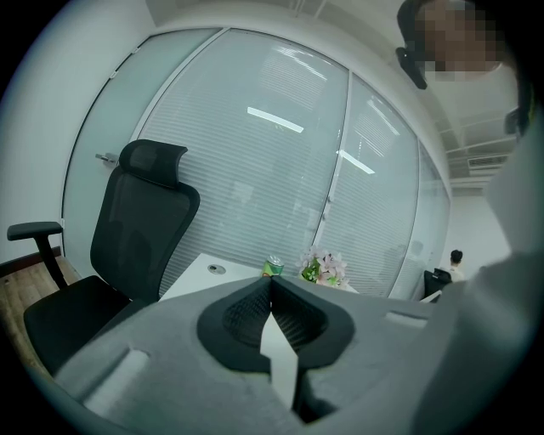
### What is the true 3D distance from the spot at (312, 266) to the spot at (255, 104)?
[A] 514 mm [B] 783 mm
B

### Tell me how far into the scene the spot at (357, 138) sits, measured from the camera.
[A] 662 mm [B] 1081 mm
A

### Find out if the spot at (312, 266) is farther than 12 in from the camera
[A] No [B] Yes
B

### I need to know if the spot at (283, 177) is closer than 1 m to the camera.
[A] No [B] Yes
B

